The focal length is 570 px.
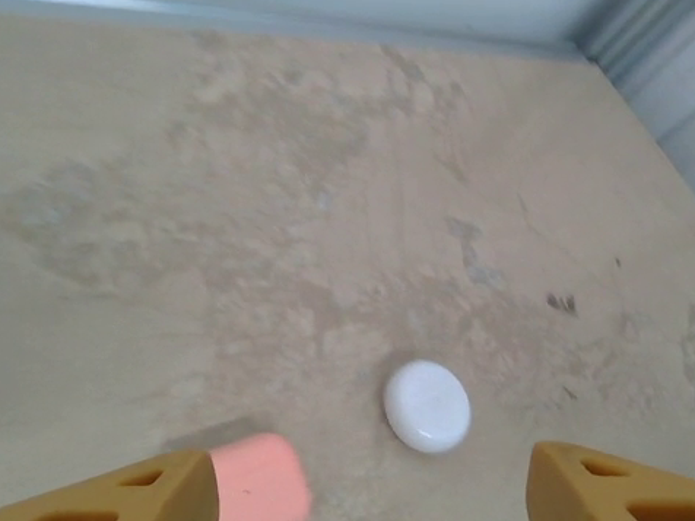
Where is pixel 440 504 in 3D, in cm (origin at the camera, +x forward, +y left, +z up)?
(29.3, -4.8, -12.7)

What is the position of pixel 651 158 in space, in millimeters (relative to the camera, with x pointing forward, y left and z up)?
(625, -341, 115)

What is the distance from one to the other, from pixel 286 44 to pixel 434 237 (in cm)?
19.1

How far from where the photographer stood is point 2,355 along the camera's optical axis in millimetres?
243

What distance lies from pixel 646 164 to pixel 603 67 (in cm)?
20.3

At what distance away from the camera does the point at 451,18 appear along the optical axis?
66.7cm

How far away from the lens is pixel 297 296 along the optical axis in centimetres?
32.3

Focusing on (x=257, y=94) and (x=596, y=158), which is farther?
(x=596, y=158)

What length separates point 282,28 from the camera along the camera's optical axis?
1.484 feet

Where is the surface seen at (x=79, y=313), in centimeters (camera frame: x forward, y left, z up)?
(26.6, 12.4, -2.4)

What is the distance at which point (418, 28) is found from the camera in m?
0.658

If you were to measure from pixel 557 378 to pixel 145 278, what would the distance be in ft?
0.879

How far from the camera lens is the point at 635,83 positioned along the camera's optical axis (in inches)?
28.60

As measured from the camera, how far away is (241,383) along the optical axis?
282 mm

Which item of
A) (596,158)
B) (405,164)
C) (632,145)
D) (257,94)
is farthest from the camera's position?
(632,145)

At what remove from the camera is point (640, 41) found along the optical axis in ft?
2.327

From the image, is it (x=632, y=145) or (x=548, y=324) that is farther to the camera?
(x=632, y=145)

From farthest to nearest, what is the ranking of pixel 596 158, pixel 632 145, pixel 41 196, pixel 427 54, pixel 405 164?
1. pixel 632 145
2. pixel 596 158
3. pixel 427 54
4. pixel 405 164
5. pixel 41 196

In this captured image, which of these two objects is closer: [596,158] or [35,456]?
[35,456]

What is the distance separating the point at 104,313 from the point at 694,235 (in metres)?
0.564

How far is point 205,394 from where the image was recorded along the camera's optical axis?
0.889 ft

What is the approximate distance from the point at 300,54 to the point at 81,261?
0.247 metres

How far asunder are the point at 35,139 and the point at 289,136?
15.3 centimetres
